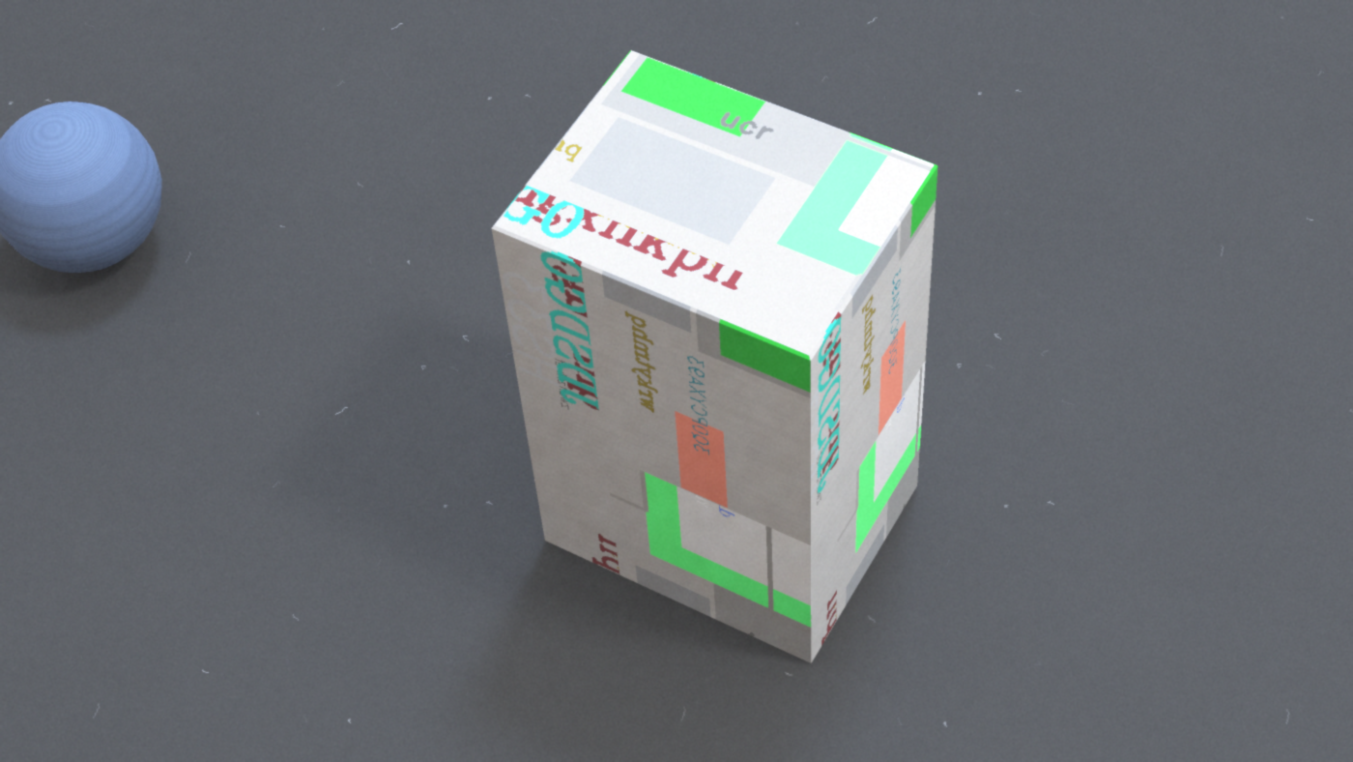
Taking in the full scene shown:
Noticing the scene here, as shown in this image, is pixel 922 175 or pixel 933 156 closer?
pixel 922 175

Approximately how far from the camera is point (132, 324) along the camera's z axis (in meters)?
0.774

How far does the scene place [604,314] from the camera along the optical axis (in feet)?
1.964

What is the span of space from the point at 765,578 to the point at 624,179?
0.422 ft

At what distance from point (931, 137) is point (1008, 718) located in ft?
0.746

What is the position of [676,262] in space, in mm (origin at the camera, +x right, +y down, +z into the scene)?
(0, -30, 585)

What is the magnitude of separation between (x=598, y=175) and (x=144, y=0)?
330 millimetres

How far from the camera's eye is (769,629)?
0.681m

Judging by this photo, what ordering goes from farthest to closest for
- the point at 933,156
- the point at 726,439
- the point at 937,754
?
the point at 933,156 > the point at 937,754 > the point at 726,439

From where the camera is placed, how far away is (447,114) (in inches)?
32.45

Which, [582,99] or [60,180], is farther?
[582,99]

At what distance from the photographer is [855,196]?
23.42 inches

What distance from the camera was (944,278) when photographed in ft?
2.523

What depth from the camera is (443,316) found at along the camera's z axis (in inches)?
30.30

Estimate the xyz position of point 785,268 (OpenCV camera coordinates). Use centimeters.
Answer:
(2.7, -2.8, 58.2)

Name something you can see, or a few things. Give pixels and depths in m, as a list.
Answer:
- box (721, 346): 0.581 m

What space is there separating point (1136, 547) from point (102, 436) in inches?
12.93

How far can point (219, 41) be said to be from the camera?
852 millimetres
